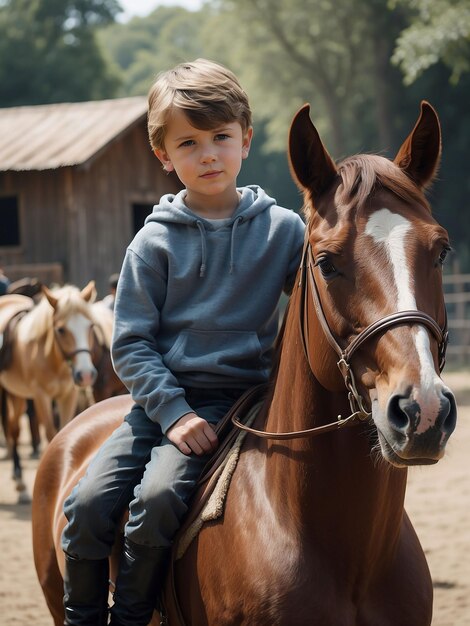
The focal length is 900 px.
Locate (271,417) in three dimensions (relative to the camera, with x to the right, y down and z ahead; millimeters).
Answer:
(106, 304, 2609)

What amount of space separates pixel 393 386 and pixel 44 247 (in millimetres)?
17206

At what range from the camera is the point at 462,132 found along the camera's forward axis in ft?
103

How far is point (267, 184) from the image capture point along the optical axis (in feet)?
156

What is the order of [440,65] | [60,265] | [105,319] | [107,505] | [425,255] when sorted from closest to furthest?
[425,255], [107,505], [105,319], [60,265], [440,65]

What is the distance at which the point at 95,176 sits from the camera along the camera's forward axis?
62.0ft

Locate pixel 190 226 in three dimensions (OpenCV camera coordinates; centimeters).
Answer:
(-14, -27, 285)

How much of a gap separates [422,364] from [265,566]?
0.76 meters

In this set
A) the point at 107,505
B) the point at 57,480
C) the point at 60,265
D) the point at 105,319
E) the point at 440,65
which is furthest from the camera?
the point at 440,65

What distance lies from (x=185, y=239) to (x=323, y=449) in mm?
834

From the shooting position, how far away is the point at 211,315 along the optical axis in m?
2.76

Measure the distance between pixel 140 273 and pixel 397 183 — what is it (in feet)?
2.96

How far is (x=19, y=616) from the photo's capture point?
5496mm

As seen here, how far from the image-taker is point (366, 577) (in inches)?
93.3

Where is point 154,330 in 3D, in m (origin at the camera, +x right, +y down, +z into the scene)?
(-0.25, 0.05, 2.81)

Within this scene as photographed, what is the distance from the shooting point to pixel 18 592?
6035 millimetres

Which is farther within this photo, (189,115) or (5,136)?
(5,136)

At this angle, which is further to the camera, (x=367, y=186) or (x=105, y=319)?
(x=105, y=319)

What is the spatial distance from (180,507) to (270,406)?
395 millimetres

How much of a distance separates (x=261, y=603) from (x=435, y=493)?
659 cm

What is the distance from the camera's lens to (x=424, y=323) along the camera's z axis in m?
2.04

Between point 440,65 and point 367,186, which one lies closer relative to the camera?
point 367,186

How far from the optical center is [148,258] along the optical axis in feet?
9.23
